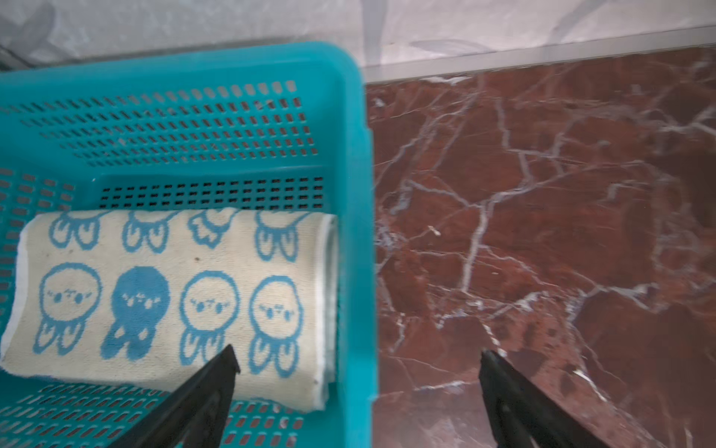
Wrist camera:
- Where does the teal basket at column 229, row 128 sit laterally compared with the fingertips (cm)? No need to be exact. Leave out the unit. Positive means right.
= -11
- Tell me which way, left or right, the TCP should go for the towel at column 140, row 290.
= left
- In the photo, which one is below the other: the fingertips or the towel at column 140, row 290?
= the fingertips
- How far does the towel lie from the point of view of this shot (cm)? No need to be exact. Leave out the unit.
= 21
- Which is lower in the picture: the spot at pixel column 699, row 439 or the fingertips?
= the spot at pixel column 699, row 439
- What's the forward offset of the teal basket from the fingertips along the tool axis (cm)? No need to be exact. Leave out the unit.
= 17
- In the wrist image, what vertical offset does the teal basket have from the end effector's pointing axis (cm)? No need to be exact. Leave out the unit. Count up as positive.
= 6
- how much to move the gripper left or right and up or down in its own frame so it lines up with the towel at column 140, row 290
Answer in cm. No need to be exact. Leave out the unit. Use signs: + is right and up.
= (-18, -5)
